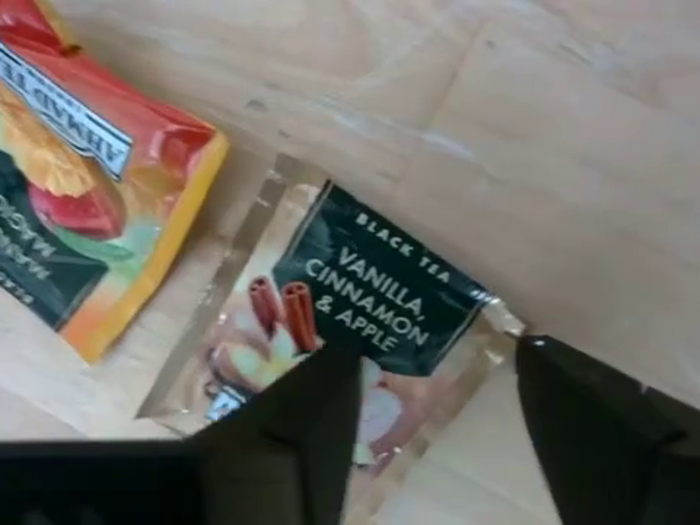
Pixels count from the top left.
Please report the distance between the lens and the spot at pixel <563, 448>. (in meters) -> 0.079 m.
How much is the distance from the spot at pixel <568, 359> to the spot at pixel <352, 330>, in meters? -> 0.043 m.
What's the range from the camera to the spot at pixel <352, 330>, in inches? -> 3.9 in.
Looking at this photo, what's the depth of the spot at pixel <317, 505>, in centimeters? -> 7.0 cm.
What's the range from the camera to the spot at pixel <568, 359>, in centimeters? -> 8.3 cm.
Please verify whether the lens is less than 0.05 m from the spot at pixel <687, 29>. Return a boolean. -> False
